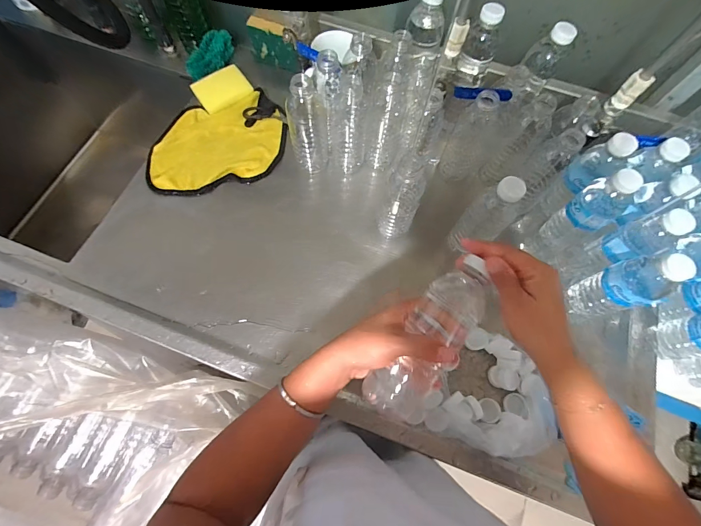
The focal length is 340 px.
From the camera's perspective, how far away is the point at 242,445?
13.32 inches

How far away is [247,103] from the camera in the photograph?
652mm

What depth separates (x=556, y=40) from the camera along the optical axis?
0.467 metres

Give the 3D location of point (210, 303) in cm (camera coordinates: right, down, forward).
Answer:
(-22.2, 6.4, 53.8)

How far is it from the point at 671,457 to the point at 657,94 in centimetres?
137.5

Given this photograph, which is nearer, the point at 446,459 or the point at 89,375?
the point at 446,459

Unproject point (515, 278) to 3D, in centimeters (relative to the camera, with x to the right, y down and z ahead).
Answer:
(14.9, 1.4, 30.5)

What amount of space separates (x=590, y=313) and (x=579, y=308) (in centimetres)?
1.5

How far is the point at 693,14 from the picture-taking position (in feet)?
1.656

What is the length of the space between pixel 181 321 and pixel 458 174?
51.8cm

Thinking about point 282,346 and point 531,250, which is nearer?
point 282,346

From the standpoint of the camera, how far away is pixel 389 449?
513 millimetres

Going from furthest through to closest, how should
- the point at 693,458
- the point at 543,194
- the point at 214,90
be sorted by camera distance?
1. the point at 693,458
2. the point at 214,90
3. the point at 543,194

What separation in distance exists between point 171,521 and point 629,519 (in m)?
0.395

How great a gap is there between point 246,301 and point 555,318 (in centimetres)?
43.7

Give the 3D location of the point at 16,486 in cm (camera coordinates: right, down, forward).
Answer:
(-51.5, 34.4, 52.2)

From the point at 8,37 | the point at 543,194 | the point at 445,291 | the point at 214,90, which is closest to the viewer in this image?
the point at 445,291

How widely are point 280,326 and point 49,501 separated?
43.9 centimetres

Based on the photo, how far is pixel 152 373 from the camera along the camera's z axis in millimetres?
548

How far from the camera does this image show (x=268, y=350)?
0.502 m

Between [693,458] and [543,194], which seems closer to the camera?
[543,194]

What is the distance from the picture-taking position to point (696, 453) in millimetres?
1190

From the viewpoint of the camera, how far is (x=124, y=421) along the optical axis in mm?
570
